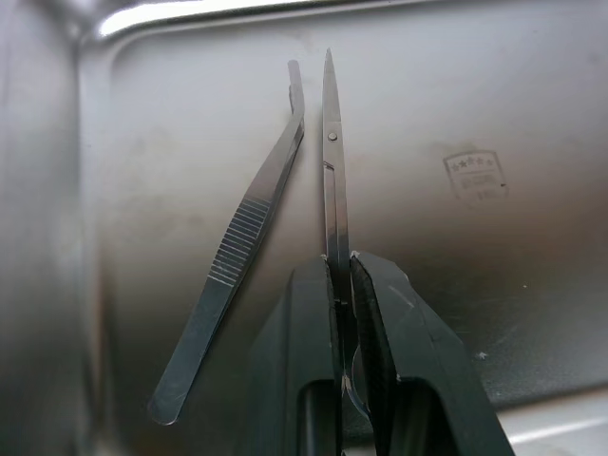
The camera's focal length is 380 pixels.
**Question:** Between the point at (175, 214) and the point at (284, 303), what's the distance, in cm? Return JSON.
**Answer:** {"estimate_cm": 6.0}

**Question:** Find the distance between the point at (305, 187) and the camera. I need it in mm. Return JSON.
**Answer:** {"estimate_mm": 119}

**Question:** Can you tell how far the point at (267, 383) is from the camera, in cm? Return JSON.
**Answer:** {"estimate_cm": 6.0}

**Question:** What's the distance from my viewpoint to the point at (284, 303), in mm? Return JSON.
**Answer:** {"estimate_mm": 74}

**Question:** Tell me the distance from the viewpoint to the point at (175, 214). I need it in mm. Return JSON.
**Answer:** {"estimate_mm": 117}

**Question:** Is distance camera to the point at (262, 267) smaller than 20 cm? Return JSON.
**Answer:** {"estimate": true}

